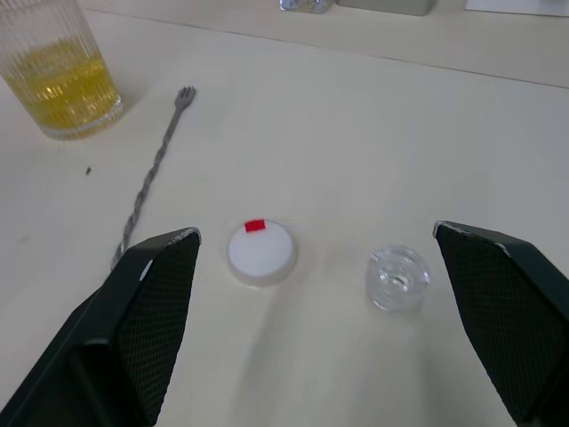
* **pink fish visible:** 0
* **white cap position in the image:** (259, 252)
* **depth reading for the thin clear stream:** not in the image
